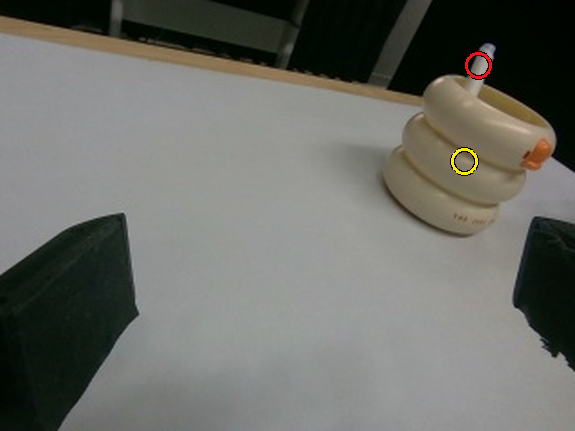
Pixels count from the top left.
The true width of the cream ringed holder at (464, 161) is 9.8 cm.
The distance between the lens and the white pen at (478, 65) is 28.6 cm.
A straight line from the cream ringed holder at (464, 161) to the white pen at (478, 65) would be 7.3 cm long.
